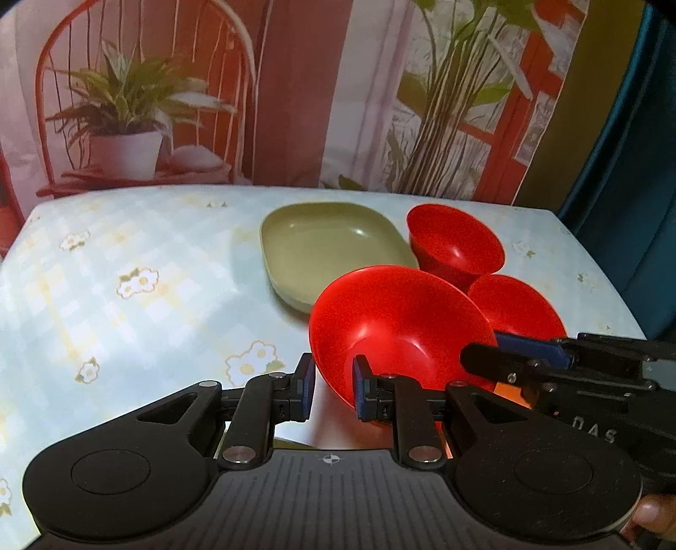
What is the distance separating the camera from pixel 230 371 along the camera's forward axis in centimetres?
23.3

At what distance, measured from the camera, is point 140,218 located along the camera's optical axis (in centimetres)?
33.8

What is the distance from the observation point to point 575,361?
0.15m

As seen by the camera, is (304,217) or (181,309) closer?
(181,309)

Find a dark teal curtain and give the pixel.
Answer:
(625,148)

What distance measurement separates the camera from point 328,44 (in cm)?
34.1

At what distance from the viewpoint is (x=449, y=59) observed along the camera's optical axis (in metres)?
0.36

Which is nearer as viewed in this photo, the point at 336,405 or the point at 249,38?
the point at 336,405

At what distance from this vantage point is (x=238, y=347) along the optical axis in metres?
0.25

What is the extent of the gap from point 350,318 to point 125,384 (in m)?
0.18

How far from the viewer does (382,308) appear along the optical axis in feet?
0.71

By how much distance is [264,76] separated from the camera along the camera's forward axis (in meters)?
0.37

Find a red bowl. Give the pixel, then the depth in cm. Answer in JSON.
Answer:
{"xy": [397, 325], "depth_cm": 22.0}

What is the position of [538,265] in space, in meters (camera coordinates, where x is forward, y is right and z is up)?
(0.398, 0.309, 0.029)

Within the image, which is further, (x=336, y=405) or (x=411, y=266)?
(x=411, y=266)

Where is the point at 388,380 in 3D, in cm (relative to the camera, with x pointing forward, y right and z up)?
(10.4, 2.0, -3.3)

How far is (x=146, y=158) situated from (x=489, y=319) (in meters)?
0.54

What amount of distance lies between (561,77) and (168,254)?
0.67 m
